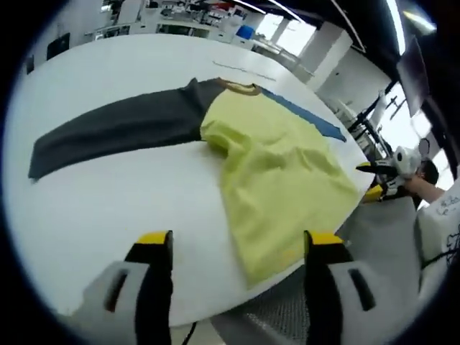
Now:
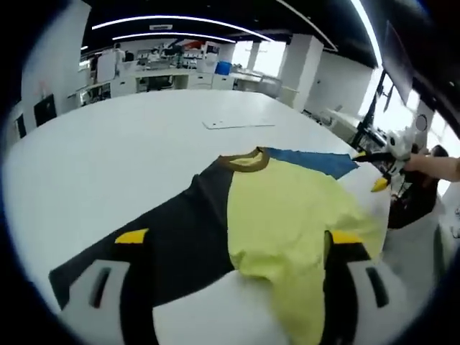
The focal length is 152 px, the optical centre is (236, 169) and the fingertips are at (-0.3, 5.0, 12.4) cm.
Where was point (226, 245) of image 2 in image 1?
[200, 122]
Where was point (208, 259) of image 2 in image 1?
[181, 126]
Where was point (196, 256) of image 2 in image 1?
[173, 122]
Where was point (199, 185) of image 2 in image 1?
[193, 86]
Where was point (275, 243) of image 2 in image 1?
[244, 134]
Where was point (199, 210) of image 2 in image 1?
[187, 99]
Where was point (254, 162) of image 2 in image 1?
[245, 90]
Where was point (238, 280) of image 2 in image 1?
[199, 147]
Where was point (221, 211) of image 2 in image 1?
[205, 104]
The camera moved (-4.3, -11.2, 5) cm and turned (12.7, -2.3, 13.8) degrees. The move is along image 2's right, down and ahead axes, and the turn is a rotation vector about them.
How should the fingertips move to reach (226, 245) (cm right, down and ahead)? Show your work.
In image 1: (200, 122)
Lens distortion: too large to triangulate
Estimated depth ≈ 18.9 cm
Right of the camera ≈ -1.5 cm
Down from the camera ≈ 10.5 cm
From the fingertips = (right, down, depth) - fingertips = (-1.5, 10.5, 18.9) - (-0.3, 5.0, 12.4) = (-1.2, 5.5, 6.5) cm
Between the fingers? no
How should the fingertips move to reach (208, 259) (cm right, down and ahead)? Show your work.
In image 1: (181, 126)
Lens distortion: too large to triangulate
Estimated depth ≈ 17.0 cm
Right of the camera ≈ -3.7 cm
Down from the camera ≈ 11.8 cm
From the fingertips = (right, down, depth) - fingertips = (-3.7, 11.8, 17.0) - (-0.3, 5.0, 12.4) = (-3.4, 6.8, 4.6) cm
Between the fingers? no
